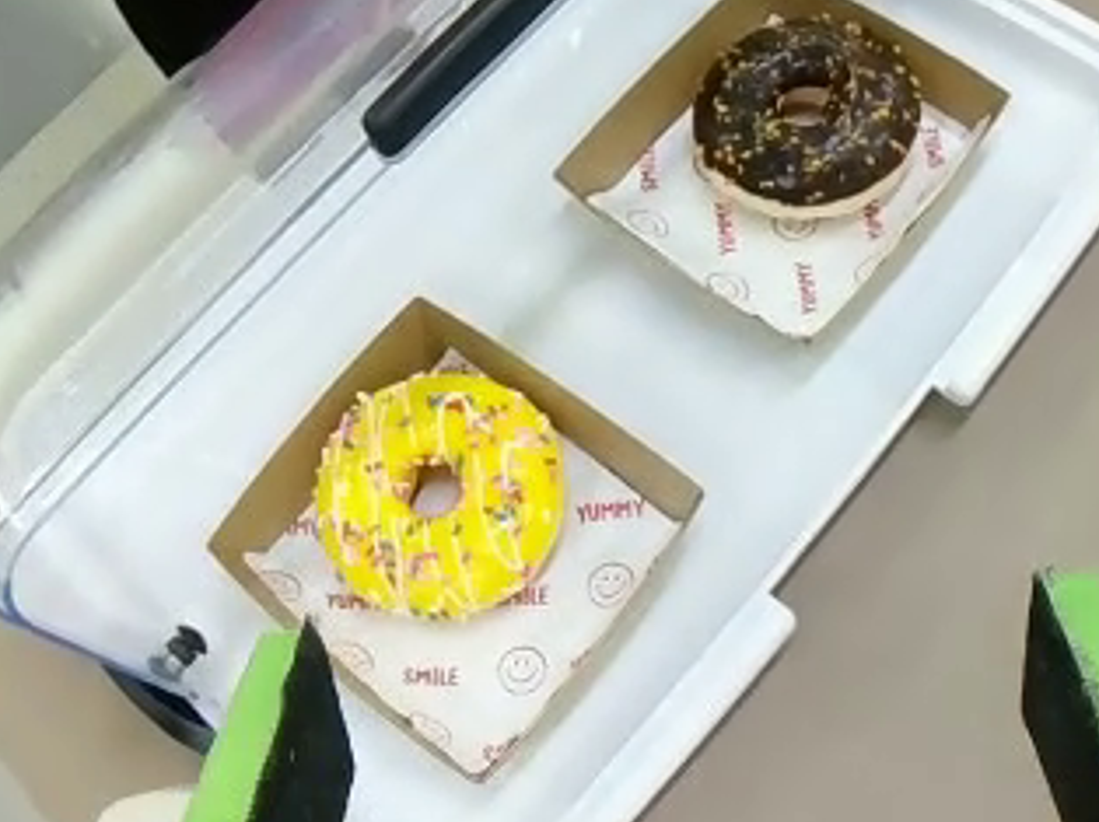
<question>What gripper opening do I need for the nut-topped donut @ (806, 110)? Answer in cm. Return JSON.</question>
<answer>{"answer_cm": 9.2}</answer>
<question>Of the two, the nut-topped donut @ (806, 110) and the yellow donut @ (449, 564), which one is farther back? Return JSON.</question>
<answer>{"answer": "nut-topped donut"}</answer>
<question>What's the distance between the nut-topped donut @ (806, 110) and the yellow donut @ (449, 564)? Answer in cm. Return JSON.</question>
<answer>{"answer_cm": 23.9}</answer>
